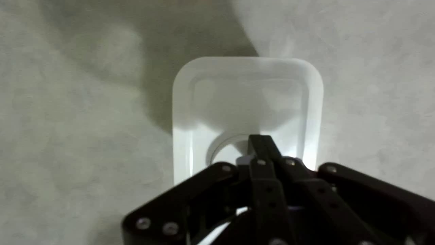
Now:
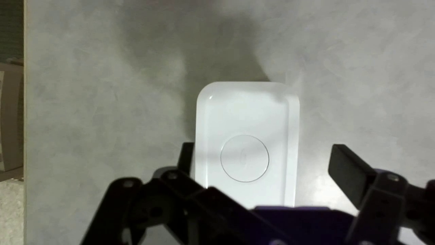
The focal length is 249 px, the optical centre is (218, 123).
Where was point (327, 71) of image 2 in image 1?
[318, 40]
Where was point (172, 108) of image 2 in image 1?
[125, 88]
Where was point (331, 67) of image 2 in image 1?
[323, 35]
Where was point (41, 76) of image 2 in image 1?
out of view
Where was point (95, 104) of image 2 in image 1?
[11, 85]
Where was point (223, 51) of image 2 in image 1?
[189, 11]
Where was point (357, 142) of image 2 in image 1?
[347, 123]
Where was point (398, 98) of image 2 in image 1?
[392, 72]
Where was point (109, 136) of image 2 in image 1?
[39, 127]
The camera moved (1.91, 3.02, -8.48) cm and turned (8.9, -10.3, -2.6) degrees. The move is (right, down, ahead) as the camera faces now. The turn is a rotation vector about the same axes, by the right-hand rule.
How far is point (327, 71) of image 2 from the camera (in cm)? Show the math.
In image 1: (318, 40)
Lens distortion: small
Corrected for the turn = (318, 40) rotated by (-8.9, 10.3, 2.6) degrees = (373, 81)
Parallax in x = 373 - 327 = 46 px
Pixels from centre = 373 - 218 = 155 px
Depth = (focal length × move right - pixels from centre × move ahead) / parallax = (249 × 1.91 - 155 × (-8.48)) / 46 = (475.59 - (-1314.4)) / 46 = 1789.99 / 46 = 38.9 cm
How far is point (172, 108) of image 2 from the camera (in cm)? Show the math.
In image 1: (125, 88)
Lens distortion: small
Corrected for the turn = (125, 88) rotated by (-8.9, 10.3, 2.6) degrees = (175, 125)
Parallax in y = 125 - 108 = 17 px
Pixels from centre = 125 - 123 = 2 px
Depth = (focal length × move down - pixels from centre × move ahead) / parallax = (249 × 3.02 - 2 × (-8.48)) / 17 = (751.98 - (-16.96)) / 17 = 768.94 / 17 = 45.2 cm
